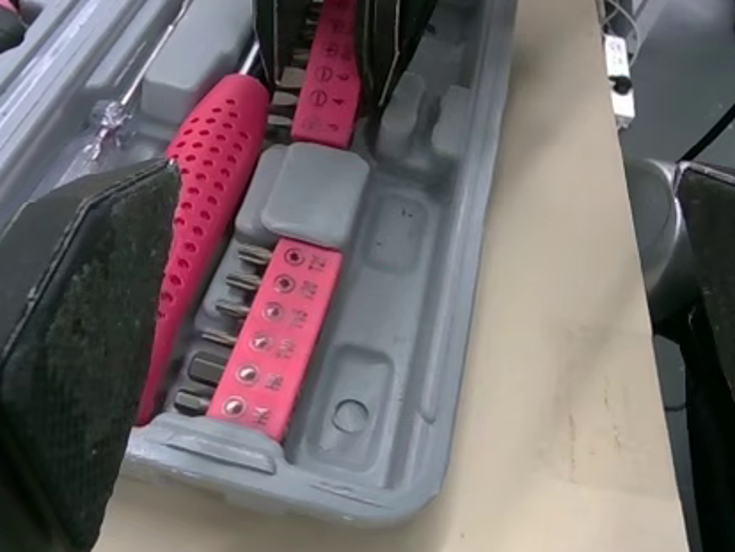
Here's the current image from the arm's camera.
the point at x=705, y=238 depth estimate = 3.5 inches
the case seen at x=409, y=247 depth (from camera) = 7.0 inches
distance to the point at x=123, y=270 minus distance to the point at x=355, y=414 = -2.9 inches
